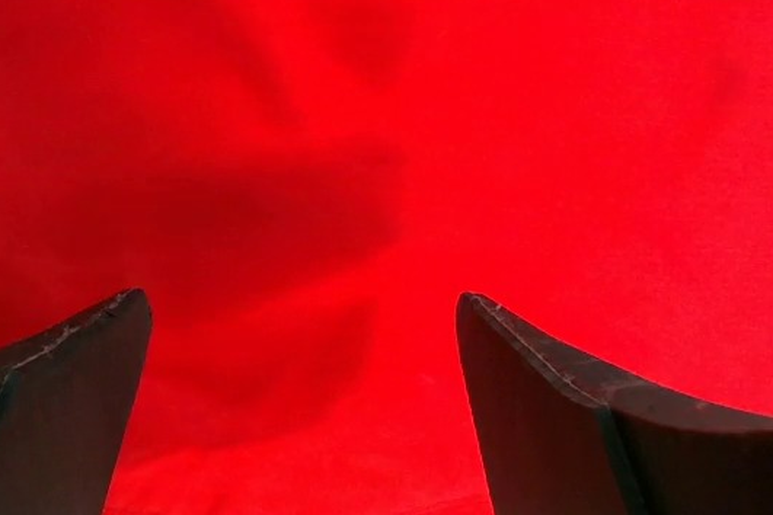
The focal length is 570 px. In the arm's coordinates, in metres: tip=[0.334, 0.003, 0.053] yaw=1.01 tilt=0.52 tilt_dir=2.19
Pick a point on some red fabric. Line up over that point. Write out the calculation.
Red fabric: pixel (310, 112)
Spot straight below the gripper: (284, 261)
Gap right in the picture ≈ 0.009 m
Gap up in the picture ≈ 0.044 m
Picture right, in the arm's axes = (cos(yaw), sin(yaw)) = (cos(1.01), sin(1.01)) = (0.532, 0.847)
Picture up, in the arm's axes = (-sin(yaw), cos(yaw)) = (-0.847, 0.532)
Move = gap right × picture right + gap up × picture up = 0.009 × (0.532, 0.847) + 0.044 × (-0.847, 0.532) = (-0.032, 0.031) m
Goal = tip + move = (0.334, 0.003) + (-0.032, 0.031) = (0.302, 0.034) m
Length of the move = √((-0.032)² + 0.031²) = 0.045 m
Already lined up (within 0.02 m)? 0.045 ≥ 0.02, so no
